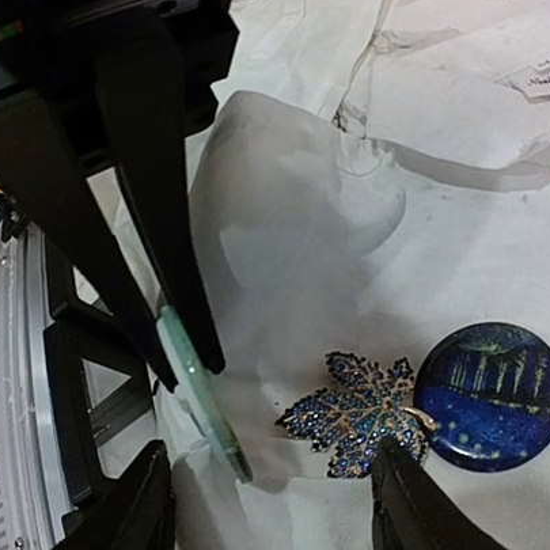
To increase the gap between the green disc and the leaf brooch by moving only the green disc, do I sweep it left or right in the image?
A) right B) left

B

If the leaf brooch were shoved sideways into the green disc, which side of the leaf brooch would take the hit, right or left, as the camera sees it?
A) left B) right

A

